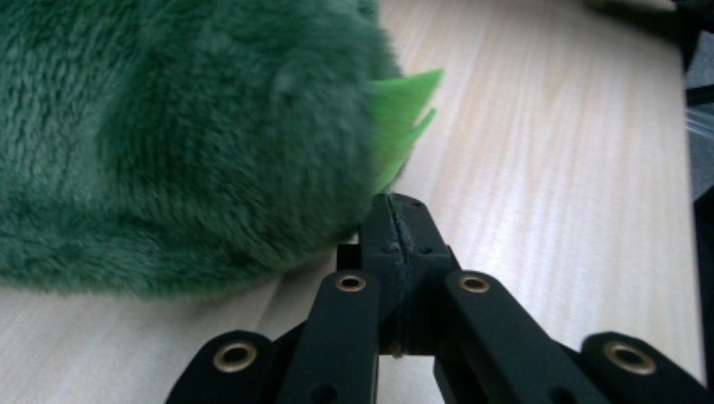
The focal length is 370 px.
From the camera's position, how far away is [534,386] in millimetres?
48

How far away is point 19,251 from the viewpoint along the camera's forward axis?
0.088 metres

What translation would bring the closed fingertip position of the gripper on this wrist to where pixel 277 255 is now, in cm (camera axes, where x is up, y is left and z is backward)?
(-0.7, 3.1, 1.5)

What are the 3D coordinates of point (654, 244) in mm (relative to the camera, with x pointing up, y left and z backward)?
(-17, -118, -144)

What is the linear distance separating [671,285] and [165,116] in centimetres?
18.0

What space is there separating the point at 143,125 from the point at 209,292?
0.147 ft

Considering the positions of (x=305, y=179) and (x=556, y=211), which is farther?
(x=556, y=211)

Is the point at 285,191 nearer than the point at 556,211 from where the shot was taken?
Yes

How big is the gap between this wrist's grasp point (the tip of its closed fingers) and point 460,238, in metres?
0.037

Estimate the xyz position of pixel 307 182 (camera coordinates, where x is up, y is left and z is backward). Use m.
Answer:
(0.005, 0.012, -0.089)

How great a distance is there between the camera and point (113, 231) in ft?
0.288

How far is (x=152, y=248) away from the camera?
88 millimetres

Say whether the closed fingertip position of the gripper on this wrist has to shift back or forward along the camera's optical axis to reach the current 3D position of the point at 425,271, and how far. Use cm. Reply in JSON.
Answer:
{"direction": "back", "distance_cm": 3.7}

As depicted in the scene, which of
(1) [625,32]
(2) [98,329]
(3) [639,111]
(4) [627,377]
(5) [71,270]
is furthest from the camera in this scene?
(1) [625,32]

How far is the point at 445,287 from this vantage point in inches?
2.80

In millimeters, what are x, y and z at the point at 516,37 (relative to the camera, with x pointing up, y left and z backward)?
(87, -84, -191)

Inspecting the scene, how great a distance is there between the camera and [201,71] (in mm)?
86

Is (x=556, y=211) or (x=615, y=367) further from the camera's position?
(x=556, y=211)

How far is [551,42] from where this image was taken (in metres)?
0.192

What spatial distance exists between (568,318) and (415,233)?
0.081 metres

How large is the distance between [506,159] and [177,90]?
0.414ft

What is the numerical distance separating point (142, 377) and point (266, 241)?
0.055m

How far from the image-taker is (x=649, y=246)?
0.144m

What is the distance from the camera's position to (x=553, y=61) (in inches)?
7.30

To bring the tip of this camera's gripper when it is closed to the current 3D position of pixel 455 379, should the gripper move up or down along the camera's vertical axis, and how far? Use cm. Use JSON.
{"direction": "down", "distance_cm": 2.5}

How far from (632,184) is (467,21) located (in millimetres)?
113

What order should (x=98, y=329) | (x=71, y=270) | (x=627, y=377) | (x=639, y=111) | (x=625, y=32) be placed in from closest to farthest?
1. (x=627, y=377)
2. (x=71, y=270)
3. (x=98, y=329)
4. (x=639, y=111)
5. (x=625, y=32)
